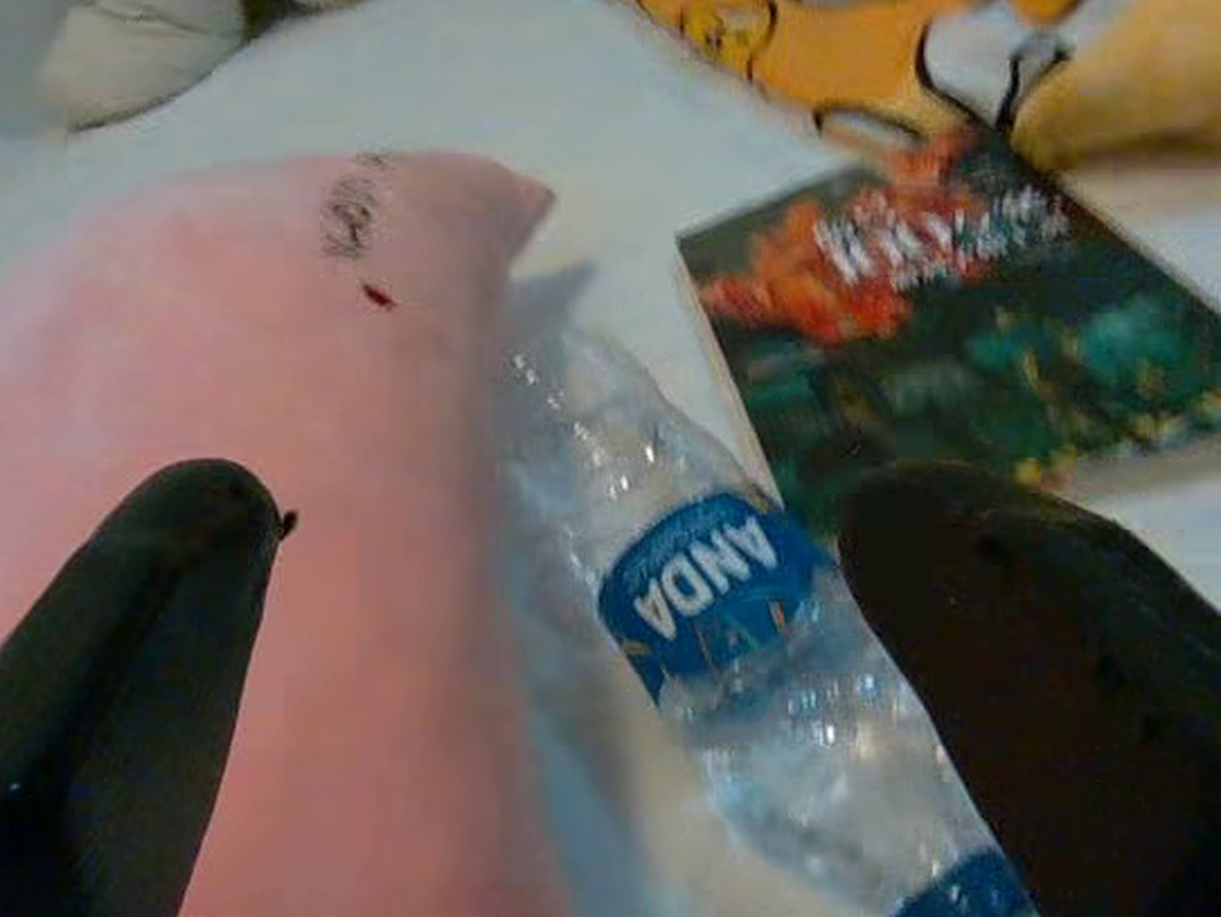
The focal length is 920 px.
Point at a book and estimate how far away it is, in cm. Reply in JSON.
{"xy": [922, 307], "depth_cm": 32.4}
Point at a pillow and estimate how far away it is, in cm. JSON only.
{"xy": [287, 321], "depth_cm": 23.7}
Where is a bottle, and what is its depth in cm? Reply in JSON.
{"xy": [742, 634], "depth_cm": 22.0}
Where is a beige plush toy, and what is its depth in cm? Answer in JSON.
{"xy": [156, 16], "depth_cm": 97.8}
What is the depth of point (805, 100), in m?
0.470
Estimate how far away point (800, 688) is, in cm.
22.5
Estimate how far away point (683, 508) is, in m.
0.248
